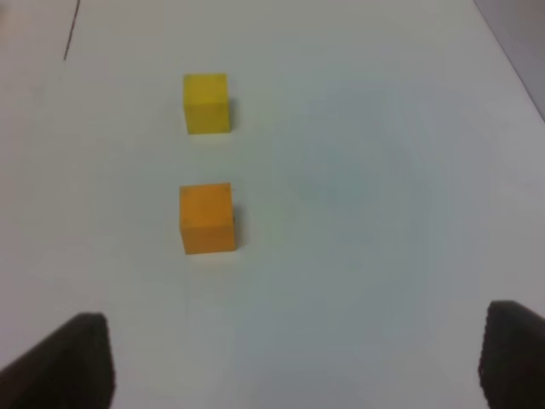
In this image, the orange cube at [207, 221] sits on the gripper's left.
Seen from the camera, the orange cube at [207, 221] lies at a depth of 38 centimeters.
The yellow cube at [205, 89] sits 38 centimeters from the gripper's fingertips.
